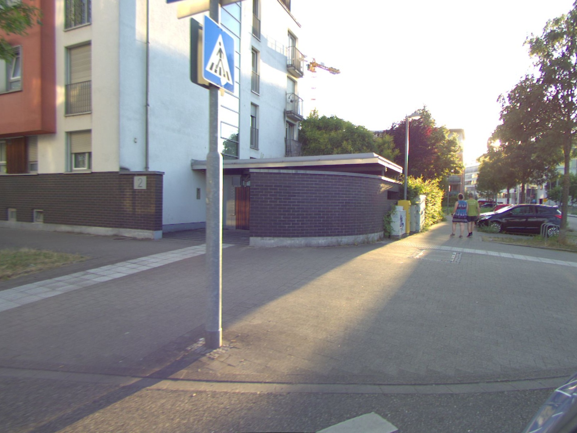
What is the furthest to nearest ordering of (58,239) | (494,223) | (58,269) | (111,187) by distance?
(494,223) → (111,187) → (58,239) → (58,269)

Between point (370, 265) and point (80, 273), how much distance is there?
18.0ft

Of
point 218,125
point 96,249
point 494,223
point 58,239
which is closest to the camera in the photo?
point 218,125

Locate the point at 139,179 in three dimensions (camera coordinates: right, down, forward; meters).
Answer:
(-4.51, -1.09, 10.73)

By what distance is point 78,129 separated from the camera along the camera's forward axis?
38.6 feet

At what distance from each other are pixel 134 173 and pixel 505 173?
2320 centimetres

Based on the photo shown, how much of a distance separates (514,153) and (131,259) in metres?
23.8

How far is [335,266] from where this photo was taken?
289 inches

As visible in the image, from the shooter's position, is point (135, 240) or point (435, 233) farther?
point (435, 233)

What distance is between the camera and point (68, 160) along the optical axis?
12168mm

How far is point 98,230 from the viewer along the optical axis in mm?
11522

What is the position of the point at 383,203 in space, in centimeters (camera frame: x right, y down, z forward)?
(309, -40, 1168)

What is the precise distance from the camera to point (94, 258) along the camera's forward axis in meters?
7.44

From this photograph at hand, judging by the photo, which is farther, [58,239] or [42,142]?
[42,142]

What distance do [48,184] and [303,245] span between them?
9612 mm

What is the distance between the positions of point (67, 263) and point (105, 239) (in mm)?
3552

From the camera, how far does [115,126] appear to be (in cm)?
1106

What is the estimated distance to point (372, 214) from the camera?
10.8m

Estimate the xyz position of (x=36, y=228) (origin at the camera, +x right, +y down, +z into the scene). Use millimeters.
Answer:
(-9237, 432, 12922)

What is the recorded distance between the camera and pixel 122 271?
6.51 meters

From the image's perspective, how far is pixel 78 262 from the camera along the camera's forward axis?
23.4 ft

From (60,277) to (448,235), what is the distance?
12.5m

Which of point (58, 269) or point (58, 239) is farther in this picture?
point (58, 239)
